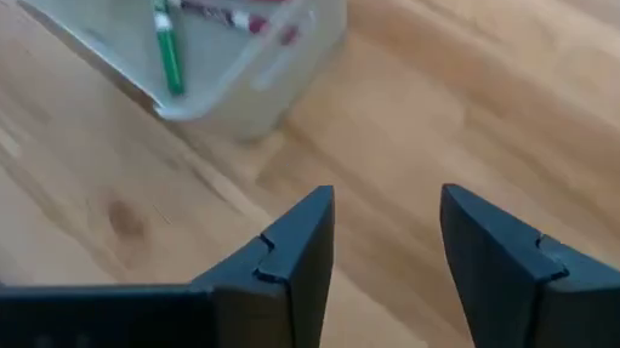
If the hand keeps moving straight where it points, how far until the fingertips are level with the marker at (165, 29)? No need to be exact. Measured along the approach axis, the fingertips are short of the marker at (165, 29) by 8 inches.
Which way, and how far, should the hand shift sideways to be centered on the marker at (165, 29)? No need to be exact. Measured sideways from the fingers, the position of the marker at (165, 29) is 6 inches to the left.
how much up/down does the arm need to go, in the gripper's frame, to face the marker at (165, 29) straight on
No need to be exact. In the eye-in-hand camera, the up/down gap between the gripper's aim and the marker at (165, 29) is 1 inch up.
